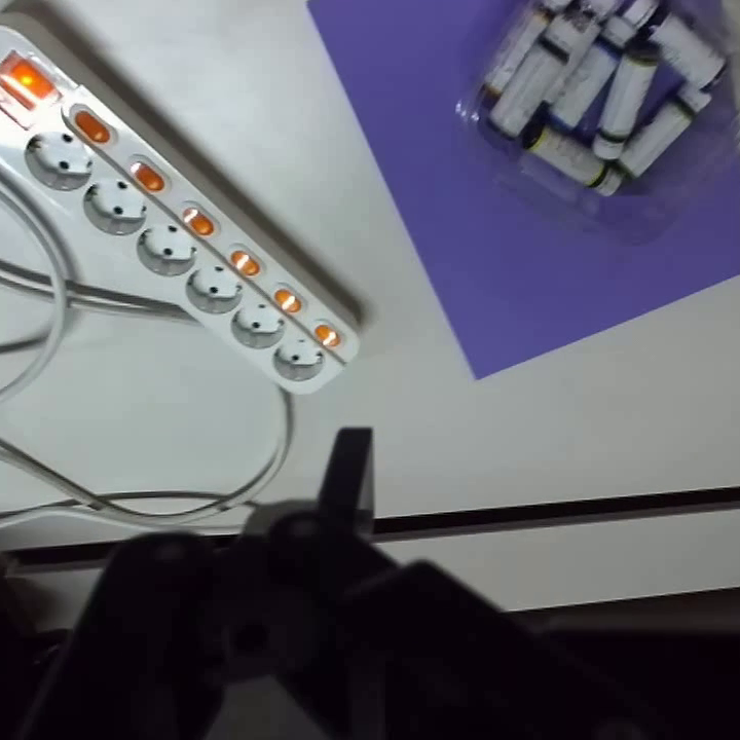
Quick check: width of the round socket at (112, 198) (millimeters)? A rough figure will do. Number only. 40
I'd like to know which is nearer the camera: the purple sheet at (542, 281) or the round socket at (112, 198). round socket
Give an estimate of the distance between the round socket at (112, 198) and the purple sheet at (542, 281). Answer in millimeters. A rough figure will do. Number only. 328
